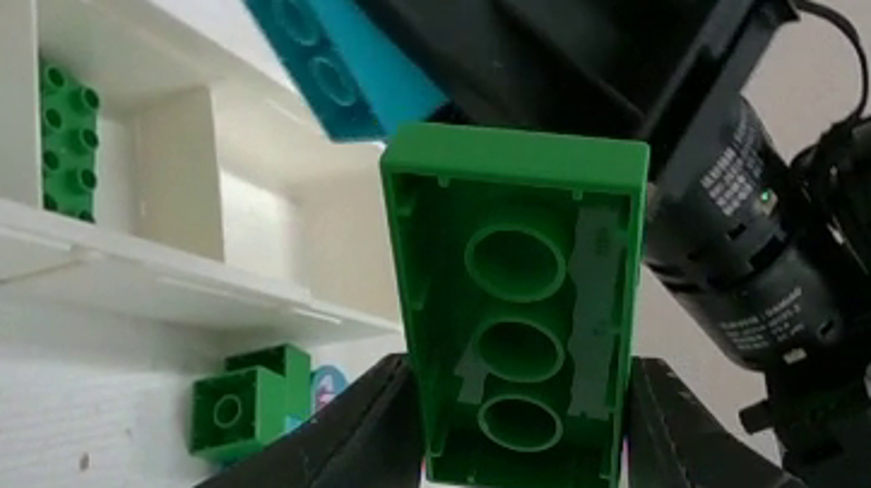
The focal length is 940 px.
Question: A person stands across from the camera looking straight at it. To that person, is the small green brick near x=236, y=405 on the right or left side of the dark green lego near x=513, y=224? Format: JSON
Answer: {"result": "right"}

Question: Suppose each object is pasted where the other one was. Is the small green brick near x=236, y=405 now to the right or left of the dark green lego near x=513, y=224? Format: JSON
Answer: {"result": "right"}

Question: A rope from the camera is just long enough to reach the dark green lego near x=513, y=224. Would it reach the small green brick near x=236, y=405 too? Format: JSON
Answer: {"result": "no"}

